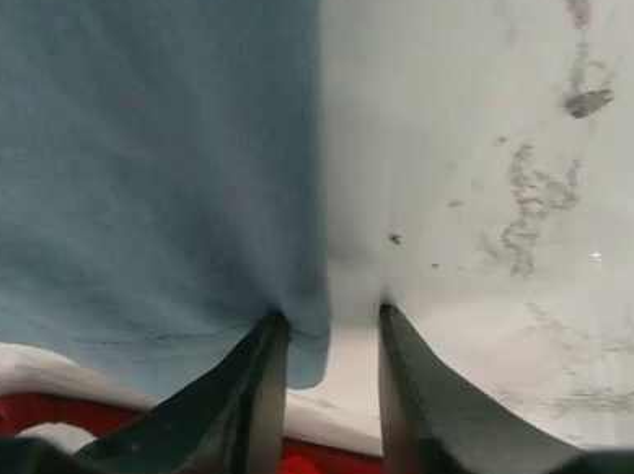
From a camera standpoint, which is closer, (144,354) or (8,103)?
(8,103)

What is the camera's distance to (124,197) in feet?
0.363

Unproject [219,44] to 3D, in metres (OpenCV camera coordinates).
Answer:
(-0.012, -0.024, 0.082)

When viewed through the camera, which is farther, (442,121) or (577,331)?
(577,331)

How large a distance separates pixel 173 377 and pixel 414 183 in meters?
0.098

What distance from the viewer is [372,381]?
0.183 m

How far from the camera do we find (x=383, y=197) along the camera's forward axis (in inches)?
4.38

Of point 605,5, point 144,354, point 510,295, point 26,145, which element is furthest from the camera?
point 144,354

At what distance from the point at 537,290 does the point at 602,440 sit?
4.27 inches

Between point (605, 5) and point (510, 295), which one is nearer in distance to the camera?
point (605, 5)

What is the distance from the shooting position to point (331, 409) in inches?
8.15

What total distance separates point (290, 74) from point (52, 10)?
3.0 centimetres

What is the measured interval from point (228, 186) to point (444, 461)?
5.9 centimetres

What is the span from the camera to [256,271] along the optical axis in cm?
12.7

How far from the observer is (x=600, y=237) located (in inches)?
4.51

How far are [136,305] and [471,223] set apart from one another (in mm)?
75

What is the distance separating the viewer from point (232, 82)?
0.284 feet

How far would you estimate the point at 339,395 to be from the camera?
19.5 centimetres

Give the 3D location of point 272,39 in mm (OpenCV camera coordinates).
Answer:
(-6, -25, 81)

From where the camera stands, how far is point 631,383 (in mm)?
169

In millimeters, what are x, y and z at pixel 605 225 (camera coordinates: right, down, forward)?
(51, -2, 112)

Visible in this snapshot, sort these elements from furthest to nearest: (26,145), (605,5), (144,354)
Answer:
(144,354) > (26,145) > (605,5)
